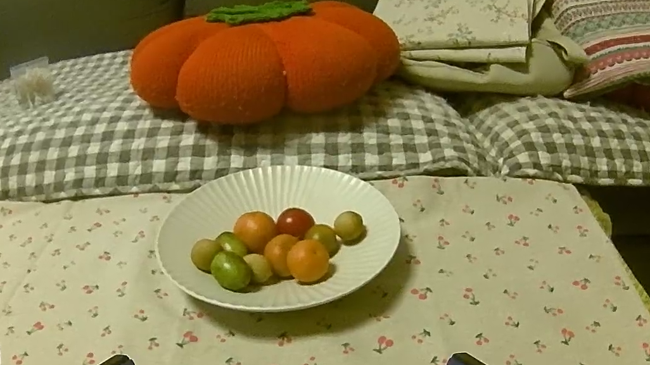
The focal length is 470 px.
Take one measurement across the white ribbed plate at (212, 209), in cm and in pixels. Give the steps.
True size ≈ 21.1 cm
Edges: (158, 238), (399, 238)
Size in the image = 399 − 158 = 241 px
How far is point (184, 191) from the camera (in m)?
0.539
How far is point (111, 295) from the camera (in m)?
0.408
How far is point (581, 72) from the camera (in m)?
0.564
